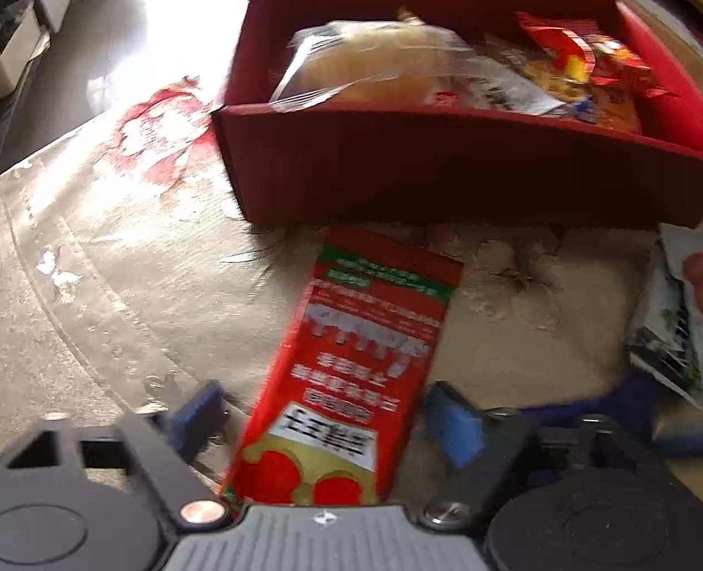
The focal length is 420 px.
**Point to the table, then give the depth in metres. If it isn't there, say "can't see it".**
[86, 295], 0.164 meters

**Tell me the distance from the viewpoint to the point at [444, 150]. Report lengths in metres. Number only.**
0.145

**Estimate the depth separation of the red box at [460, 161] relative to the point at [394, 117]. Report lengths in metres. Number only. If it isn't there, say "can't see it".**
0.020

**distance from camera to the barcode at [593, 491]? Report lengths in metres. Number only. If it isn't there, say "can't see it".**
can't see it

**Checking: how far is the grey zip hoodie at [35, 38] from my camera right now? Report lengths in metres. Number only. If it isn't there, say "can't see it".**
can't see it

